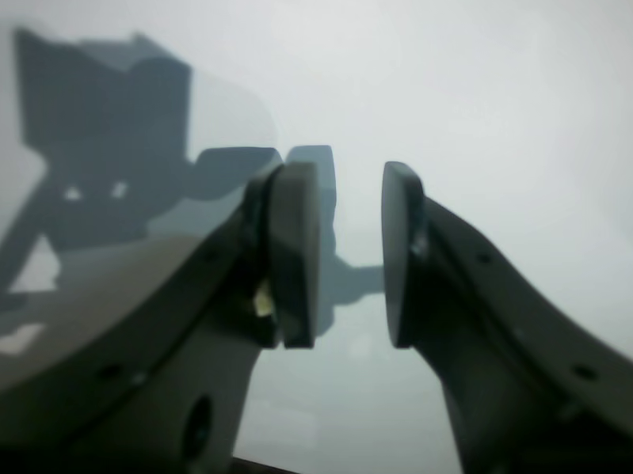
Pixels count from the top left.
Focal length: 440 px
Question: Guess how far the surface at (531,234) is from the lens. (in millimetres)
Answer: around 178 millimetres

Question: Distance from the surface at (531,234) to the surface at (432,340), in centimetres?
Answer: around 11.8 centimetres

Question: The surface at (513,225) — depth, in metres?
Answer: around 0.174 metres

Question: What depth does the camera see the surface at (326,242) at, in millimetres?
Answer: around 165 millimetres

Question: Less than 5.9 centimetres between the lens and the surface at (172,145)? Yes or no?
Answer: no

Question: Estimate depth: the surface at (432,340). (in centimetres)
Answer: around 8.5 centimetres

